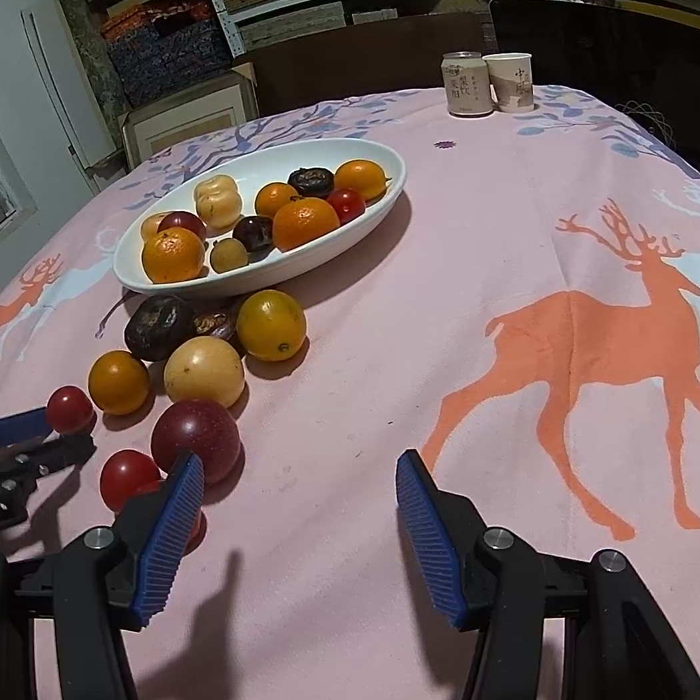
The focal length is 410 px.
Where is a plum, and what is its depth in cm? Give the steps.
Location: (197, 439)
Edges: (156, 424), (241, 455)
Size in pixels = sqrt((241 - 156)^2 + (455 - 424)^2) = 90 px
Physical size: about 3.9 cm
Depth = focal length * physical size / size in pixels = 410 * 3.9 / 90 = 17.8 cm
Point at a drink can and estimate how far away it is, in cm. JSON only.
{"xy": [463, 83], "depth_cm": 42.7}
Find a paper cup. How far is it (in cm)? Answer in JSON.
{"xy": [513, 80], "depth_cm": 40.6}
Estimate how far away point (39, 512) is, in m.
0.188
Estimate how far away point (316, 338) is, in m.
0.229
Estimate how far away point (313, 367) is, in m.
0.214
